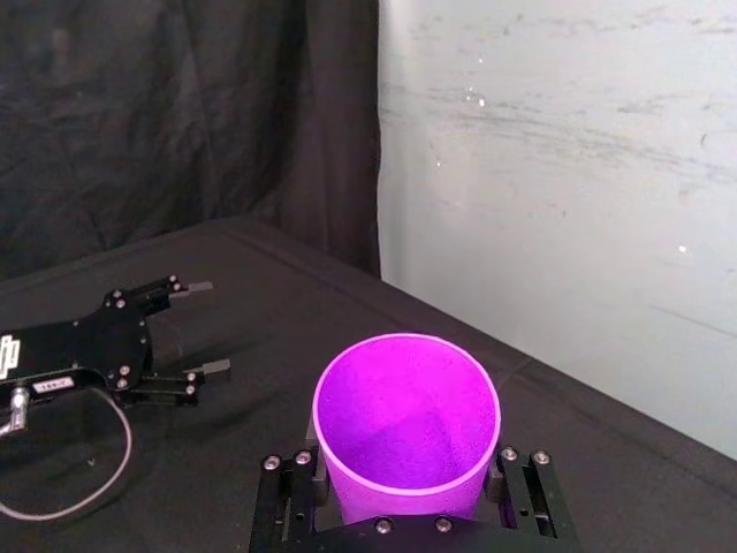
From the viewpoint of this photo, the spot at (348, 312) is 0.531 metres away.
The estimated depth of the spot at (627, 179) from the camera is 0.571 metres.
From the viewpoint of this photo, the spot at (397, 114) is 0.836 metres away.
Comparing the spot at (400, 23) with the spot at (142, 486), the object at greater depth is the spot at (400, 23).
